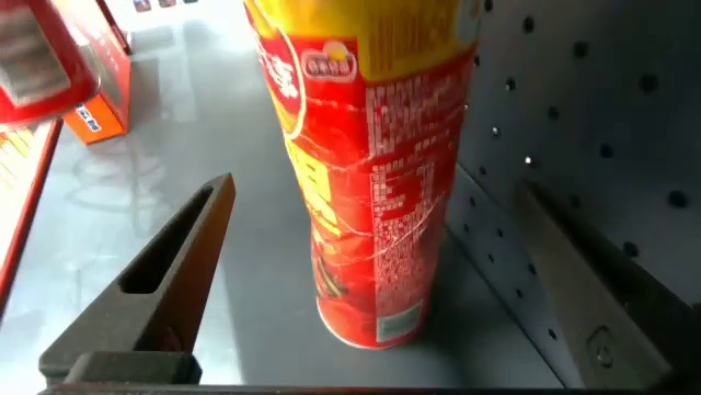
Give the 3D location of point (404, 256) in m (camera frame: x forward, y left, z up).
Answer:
(0.134, -0.020, -0.022)

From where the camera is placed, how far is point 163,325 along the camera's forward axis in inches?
3.02

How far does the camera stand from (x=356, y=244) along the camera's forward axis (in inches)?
4.95

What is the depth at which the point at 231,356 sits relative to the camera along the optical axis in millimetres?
209

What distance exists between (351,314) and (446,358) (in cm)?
7.4

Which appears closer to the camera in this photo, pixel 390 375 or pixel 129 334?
pixel 129 334

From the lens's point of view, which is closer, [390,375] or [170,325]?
[170,325]

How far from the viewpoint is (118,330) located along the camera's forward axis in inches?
2.72

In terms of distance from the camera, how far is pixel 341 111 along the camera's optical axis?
0.09 meters

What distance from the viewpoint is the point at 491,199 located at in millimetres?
204

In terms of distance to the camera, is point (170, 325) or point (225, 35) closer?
point (170, 325)

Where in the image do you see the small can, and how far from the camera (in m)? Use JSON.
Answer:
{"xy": [372, 164], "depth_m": 0.098}

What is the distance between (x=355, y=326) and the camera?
0.589 feet

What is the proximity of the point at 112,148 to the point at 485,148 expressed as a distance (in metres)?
0.33

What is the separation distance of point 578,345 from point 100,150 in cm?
39.3

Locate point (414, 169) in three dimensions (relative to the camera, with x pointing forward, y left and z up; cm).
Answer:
(10.3, -1.8, 0.7)

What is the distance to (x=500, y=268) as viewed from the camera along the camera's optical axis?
21.2 cm

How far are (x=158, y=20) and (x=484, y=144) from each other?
55.2 cm
